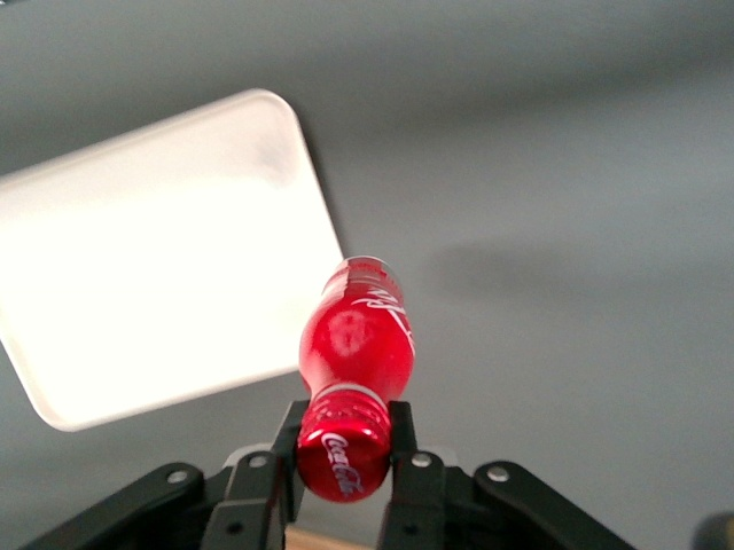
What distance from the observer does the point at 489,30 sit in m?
0.388

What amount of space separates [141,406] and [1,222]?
0.763ft

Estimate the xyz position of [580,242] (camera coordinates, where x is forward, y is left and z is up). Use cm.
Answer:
(42.4, -20.1, 3.2)

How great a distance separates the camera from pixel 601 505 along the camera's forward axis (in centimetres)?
48.5

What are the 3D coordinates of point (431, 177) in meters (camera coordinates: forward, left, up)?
(0.416, -0.056, 0.093)

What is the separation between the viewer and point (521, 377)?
45.6 centimetres

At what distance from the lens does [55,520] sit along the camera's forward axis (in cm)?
51.1

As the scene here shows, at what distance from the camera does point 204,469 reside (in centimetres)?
49.0

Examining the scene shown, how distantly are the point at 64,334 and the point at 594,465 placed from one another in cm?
58.3

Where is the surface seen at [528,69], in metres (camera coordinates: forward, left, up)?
(0.393, -0.140, 0.185)

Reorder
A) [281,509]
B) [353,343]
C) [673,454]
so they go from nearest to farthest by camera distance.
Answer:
1. [281,509]
2. [353,343]
3. [673,454]

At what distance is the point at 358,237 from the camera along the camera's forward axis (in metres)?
0.431

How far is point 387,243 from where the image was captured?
0.431m

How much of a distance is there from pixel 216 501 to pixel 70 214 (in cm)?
44.1

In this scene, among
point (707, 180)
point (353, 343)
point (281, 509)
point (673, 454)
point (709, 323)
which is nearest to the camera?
point (281, 509)

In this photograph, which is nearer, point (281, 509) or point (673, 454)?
point (281, 509)

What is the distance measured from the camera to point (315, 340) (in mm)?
164

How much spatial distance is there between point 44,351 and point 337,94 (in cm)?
40.7

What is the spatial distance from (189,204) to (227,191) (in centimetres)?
4.0

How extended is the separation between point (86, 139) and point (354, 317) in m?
0.397

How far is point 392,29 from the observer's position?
0.390 m

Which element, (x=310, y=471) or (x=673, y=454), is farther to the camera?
(x=673, y=454)

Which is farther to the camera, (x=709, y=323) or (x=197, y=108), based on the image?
(x=709, y=323)
